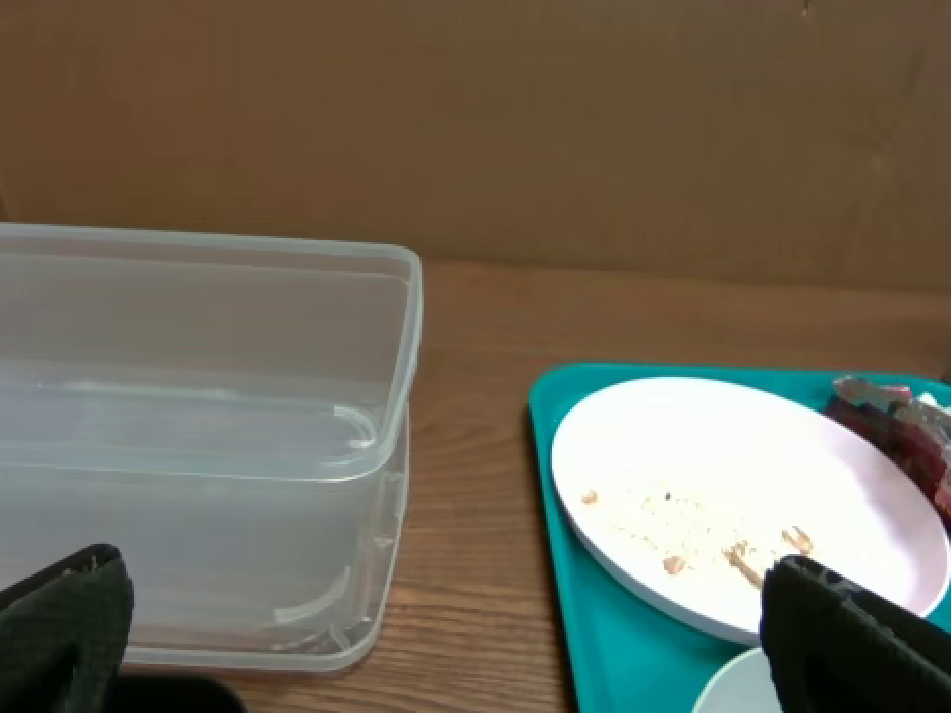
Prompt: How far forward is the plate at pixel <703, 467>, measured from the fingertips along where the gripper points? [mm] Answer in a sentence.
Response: Projected onto the approach axis, the distance from the fingertips to the plate at pixel <703, 467> comes to 229 mm.

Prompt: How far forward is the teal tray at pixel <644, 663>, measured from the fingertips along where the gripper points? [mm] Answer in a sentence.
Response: Projected onto the approach axis, the distance from the fingertips to the teal tray at pixel <644, 663> comes to 113 mm.

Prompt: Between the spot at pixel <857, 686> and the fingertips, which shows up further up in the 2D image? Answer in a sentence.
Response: The fingertips are further up in the 2D image.

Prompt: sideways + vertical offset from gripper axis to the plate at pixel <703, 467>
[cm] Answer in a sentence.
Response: Aligning the claw with the plate at pixel <703, 467> in the gripper's frame takes 14.0 cm right and 14.8 cm down.

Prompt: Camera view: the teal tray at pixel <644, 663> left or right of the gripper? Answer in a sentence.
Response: Aligning the TCP with the teal tray at pixel <644, 663> requires a shift to the right.

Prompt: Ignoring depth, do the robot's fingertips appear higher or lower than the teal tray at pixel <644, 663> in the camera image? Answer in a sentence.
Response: In the camera image, the robot's fingertips appear higher than the teal tray at pixel <644, 663>.

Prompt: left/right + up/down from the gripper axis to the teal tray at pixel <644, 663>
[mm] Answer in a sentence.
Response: To line the gripper up with the teal tray at pixel <644, 663> in its own frame, it should move 79 mm right and 160 mm down.

